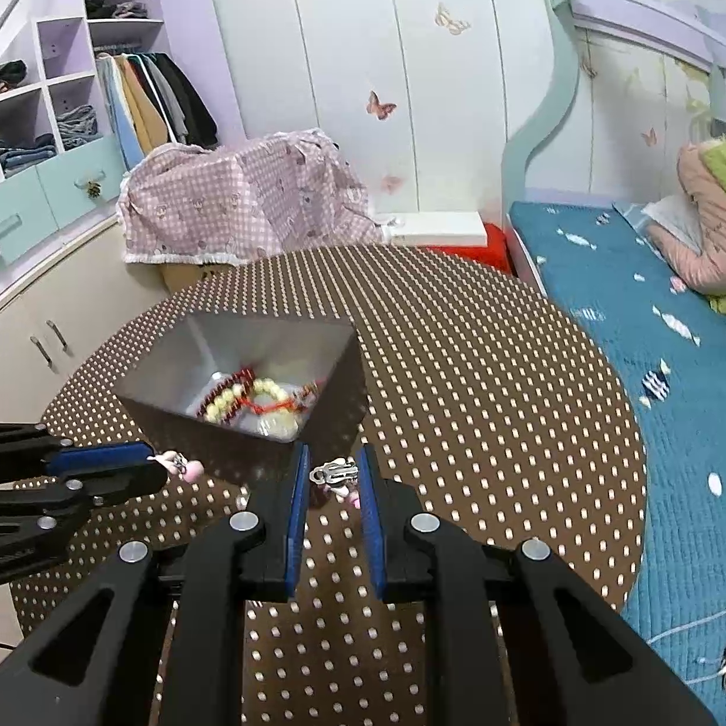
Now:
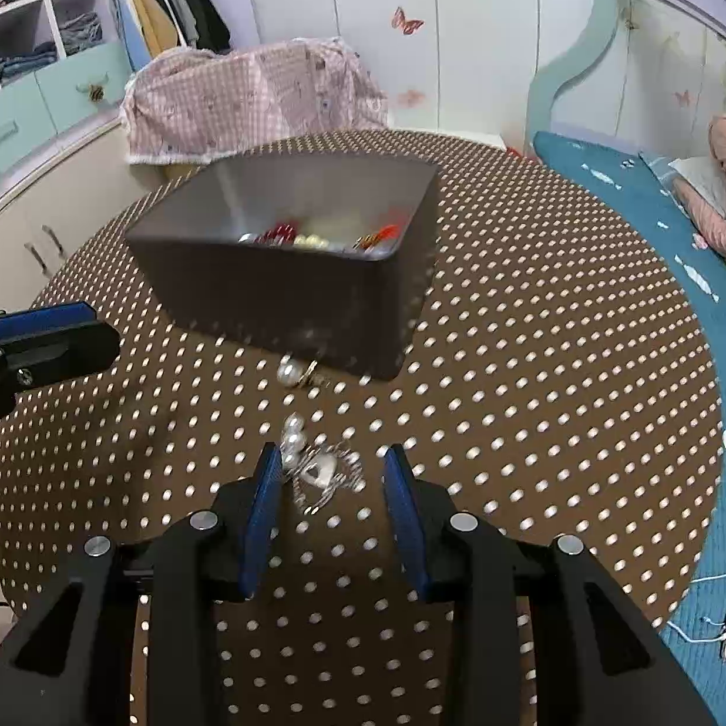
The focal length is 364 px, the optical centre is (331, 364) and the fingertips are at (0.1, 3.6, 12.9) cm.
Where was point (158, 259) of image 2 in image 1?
[140, 411]
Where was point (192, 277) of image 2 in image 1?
[168, 429]
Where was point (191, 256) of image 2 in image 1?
[165, 415]
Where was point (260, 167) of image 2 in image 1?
[223, 322]
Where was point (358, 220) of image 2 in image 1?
[303, 366]
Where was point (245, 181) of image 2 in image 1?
[212, 330]
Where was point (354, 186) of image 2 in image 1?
[296, 338]
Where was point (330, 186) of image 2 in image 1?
[279, 337]
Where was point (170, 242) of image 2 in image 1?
[146, 405]
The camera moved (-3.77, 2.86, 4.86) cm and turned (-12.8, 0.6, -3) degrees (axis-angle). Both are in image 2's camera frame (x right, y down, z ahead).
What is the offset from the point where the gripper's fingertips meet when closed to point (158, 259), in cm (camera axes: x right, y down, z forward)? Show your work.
In image 1: (140, 411)
Lens distortion: too large to triangulate
Depth ≈ 15.7 cm
Right of the camera ≈ -8.4 cm
Down from the camera ≈ -5.1 cm
From the fingertips = (right, down, depth) - fingertips = (-8.4, -5.1, 15.7) - (0.1, 3.6, 12.9) = (-8.5, -8.7, 2.8) cm
Is that point where the fingertips would close? no
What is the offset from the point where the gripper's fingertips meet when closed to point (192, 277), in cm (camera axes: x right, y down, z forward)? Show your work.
In image 1: (168, 429)
Lens distortion: too large to triangulate
Depth ≈ 15.9 cm
Right of the camera ≈ -6.6 cm
Down from the camera ≈ -4.1 cm
From the fingertips = (right, down, depth) - fingertips = (-6.6, -4.1, 15.9) - (0.1, 3.6, 12.9) = (-6.7, -7.7, 3.0) cm
Is that point where the fingertips would close? no
